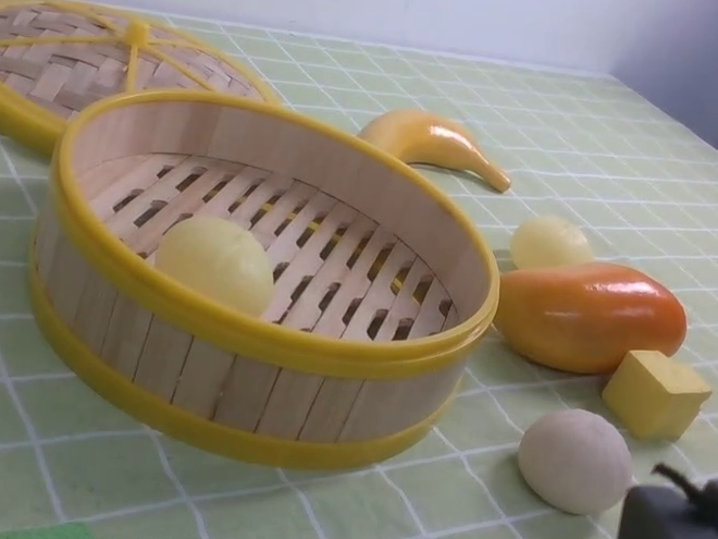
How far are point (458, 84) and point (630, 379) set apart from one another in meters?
0.467

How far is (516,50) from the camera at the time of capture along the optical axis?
41.16 inches

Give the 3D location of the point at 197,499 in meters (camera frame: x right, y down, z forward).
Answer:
(-0.063, 0.089, 0.376)

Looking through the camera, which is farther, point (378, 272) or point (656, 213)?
point (656, 213)

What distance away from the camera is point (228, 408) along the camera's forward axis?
1.278ft

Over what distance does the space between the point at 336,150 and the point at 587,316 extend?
0.163m

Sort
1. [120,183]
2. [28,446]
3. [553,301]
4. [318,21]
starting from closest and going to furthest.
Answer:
[28,446] → [120,183] → [553,301] → [318,21]

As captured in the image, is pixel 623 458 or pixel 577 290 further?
pixel 577 290

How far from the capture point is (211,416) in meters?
0.392

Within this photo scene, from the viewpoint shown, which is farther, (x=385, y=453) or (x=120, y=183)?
(x=120, y=183)

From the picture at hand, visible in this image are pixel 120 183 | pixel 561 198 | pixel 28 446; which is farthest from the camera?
pixel 561 198

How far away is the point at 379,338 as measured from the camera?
45.6 centimetres

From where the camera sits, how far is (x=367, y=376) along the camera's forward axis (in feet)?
1.287

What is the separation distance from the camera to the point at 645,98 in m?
1.215

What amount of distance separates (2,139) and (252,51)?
30.4 cm

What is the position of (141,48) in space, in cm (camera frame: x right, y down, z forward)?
(-13.4, -13.7, 60.9)

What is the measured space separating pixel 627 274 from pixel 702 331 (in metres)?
0.156

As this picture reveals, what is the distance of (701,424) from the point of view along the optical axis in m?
0.572

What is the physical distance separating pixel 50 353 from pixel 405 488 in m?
0.164

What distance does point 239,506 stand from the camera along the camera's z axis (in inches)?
15.02

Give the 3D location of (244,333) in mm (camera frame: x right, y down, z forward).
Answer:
(-44, 24, 371)

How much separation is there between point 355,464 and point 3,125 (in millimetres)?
278

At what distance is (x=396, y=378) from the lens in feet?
1.319
